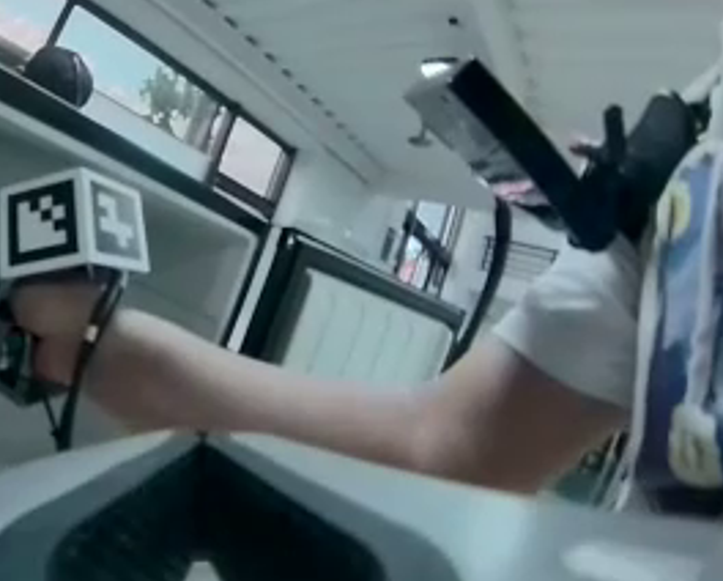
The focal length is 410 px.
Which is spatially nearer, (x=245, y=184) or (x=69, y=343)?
(x=69, y=343)

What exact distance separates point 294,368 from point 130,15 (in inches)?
108.13

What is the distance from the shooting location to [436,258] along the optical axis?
4.57 m

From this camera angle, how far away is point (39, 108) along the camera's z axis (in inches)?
7.14

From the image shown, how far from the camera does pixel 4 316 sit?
0.21 metres

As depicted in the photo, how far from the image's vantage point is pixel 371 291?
0.54 m

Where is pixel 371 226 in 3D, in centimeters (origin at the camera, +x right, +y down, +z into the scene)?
(12.4, -72.3, 487.5)

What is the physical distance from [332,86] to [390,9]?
1113 millimetres

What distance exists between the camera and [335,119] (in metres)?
3.73

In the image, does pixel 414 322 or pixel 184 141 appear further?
pixel 184 141

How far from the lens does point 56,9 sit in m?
1.68

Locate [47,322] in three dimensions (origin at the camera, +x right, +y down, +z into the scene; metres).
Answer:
(-0.195, 0.026, 0.215)

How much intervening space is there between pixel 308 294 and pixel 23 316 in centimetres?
29.4

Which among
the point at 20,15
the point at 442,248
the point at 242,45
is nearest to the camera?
the point at 20,15

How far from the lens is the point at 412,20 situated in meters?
2.17

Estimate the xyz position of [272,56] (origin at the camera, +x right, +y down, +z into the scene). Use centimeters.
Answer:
(-56.7, -176.7, 283.7)

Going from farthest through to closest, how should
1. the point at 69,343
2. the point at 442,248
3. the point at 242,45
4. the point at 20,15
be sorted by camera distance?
the point at 442,248, the point at 242,45, the point at 20,15, the point at 69,343

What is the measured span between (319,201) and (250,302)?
3807mm

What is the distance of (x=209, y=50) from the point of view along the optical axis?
8.395 ft

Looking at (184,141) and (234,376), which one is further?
(184,141)

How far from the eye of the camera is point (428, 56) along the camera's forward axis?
8.164 ft

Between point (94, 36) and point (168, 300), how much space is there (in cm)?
260.6

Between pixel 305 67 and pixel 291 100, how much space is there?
1.311 ft
